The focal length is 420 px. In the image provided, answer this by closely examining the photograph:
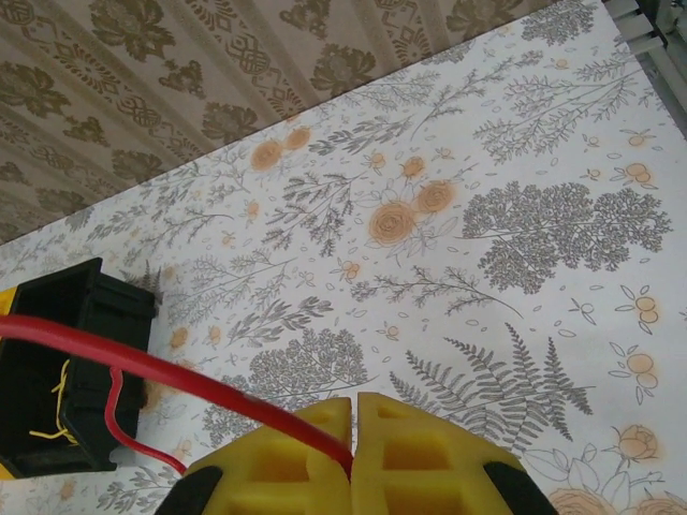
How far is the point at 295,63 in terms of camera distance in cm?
40.9

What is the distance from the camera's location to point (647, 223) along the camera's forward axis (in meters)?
0.272

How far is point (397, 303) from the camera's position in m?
0.327

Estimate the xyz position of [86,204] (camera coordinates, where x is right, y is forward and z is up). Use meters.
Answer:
(-0.360, 0.574, 0.073)

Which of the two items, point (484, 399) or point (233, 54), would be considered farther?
point (233, 54)

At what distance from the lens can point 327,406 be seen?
84 millimetres

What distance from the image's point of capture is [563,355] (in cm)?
26.4

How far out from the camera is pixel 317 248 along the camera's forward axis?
0.380 metres

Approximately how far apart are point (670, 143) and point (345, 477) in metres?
0.336

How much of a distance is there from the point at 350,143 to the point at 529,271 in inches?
8.31

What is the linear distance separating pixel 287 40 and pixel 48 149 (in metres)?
0.315

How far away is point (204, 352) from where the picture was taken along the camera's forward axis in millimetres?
389

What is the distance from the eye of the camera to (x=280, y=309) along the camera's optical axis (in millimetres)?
371

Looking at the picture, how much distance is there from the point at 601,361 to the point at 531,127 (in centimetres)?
18.7

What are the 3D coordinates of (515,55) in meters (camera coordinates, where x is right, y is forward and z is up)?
(0.150, 0.368, 0.179)

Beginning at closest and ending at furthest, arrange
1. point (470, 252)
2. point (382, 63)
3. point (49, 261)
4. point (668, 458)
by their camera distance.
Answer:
point (668, 458) < point (470, 252) < point (382, 63) < point (49, 261)

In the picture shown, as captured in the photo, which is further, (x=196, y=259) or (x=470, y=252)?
(x=196, y=259)
